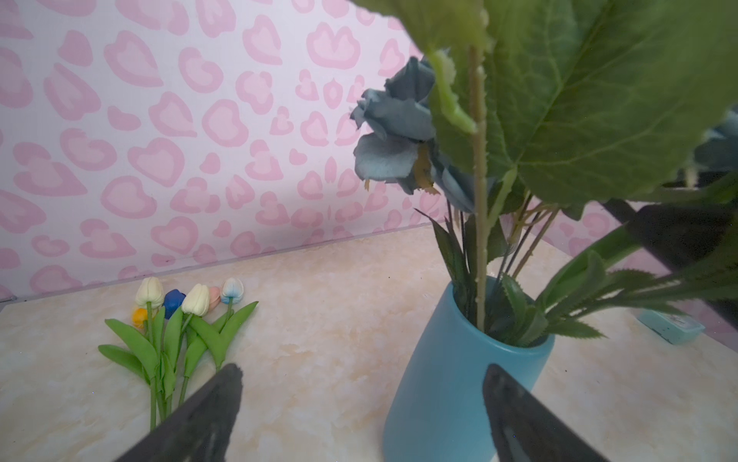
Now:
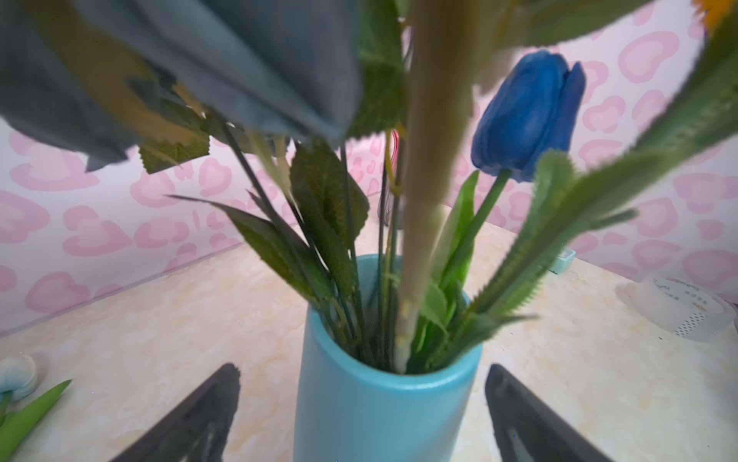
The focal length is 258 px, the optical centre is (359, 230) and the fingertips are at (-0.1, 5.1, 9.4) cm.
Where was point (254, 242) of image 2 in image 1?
[440, 242]
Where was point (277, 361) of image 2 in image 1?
[381, 333]
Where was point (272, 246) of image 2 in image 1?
[446, 247]
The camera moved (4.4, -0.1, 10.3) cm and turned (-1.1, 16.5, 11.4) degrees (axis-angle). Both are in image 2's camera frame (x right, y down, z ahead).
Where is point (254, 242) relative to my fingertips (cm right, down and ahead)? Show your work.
Match in image 1: (440, 242)
Lens distortion: small
Without the rotation = (440, 242) rotated by (1.1, -16.5, -11.4) degrees = (364, 228)
Shift in x = 364 - 254 = 110 px
Pixels from centre = 364 - 359 = 5 px
Depth = (focal length × move right - pixels from centre × move ahead) / shift = (258 × 4.4 - 5 × 10.3) / 110 = (1135.2 - 51.5) / 110 = 1083.7 / 110 = 9.9 cm
Right of the camera = (x - centre x) × depth / focal length = (254 - 359) × 9.9 / 258 = -4.0 cm
Down from the camera = (y - centre y) × depth / focal length = (242 - 230) × 9.9 / 258 = 0.5 cm
Offset = (right, down, depth) - fingertips = (-4.0, 0.5, 9.9) - (-0.1, 5.1, 9.4) = (-3.9, -4.6, 0.5) cm
Between the fingers? no
